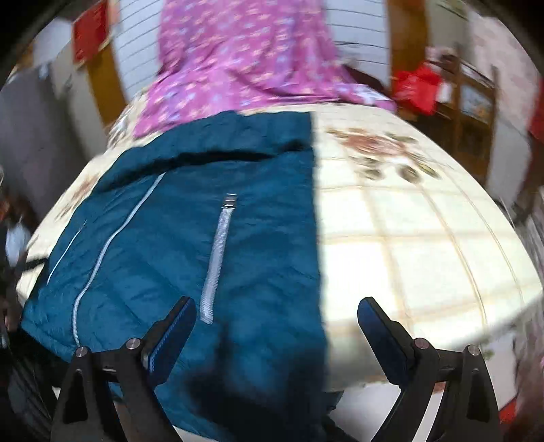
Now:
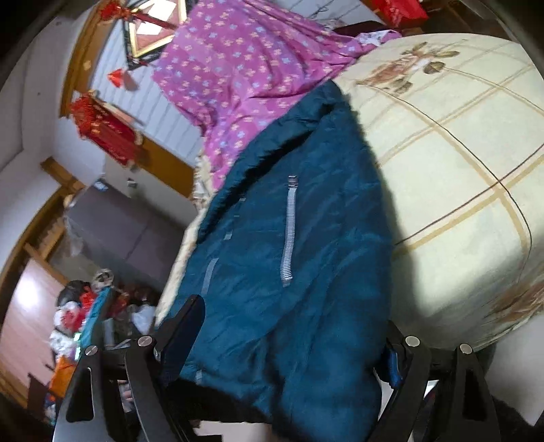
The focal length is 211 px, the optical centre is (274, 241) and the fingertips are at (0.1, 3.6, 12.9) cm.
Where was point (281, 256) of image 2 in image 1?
[200, 288]
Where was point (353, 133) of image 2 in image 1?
[310, 194]
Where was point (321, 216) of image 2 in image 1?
[255, 273]
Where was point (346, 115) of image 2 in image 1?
[310, 166]
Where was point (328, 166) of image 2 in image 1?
[274, 215]
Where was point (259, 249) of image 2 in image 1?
[178, 263]
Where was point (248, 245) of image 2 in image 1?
[163, 247]
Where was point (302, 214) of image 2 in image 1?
[232, 251]
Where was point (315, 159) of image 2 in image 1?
[262, 194]
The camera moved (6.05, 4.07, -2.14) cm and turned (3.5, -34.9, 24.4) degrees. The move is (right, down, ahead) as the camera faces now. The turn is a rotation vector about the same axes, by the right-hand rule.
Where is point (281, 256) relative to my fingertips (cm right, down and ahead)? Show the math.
Match in image 1: (200, 288)
Lens distortion: small
With the camera's turn undone = (200, 288) rotated by (-3.5, 34.9, -24.4) degrees = (359, 301)
Shift in x = 359 - 281 = 78 px
Pixels from centre = 359 - 274 = 85 px
Depth = (focal length * move right - pixels from centre * move ahead) / shift = (211 * 6.05 - 85 * (-2.14)) / 78 = (1276.55 - (-181.9)) / 78 = 1458.45 / 78 = 18.7 cm
Right of the camera = (x - centre x) * depth / focal length = (281 - 274) * 18.7 / 211 = 0.6 cm
Down from the camera = (y - centre y) * depth / focal length = (256 - 241) * 18.7 / 211 = 1.3 cm
Offset = (right, down, depth) - fingertips = (0.6, 1.3, 18.7) - (0.1, 3.6, 12.9) = (0.5, -2.3, 5.8) cm
Would closing now pinch that exact spot? no
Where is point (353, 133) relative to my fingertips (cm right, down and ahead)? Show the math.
Match in image 1: (310, 194)
Lens distortion: too large to triangulate
Depth by eye ≈ 20.8 cm
Right of the camera ≈ 9.1 cm
Down from the camera ≈ -12.4 cm
Offset = (right, down, depth) - fingertips = (9.1, -12.4, 20.8) - (0.1, 3.6, 12.9) = (9.0, -16.0, 7.9) cm
Would closing now pinch that exact spot? no
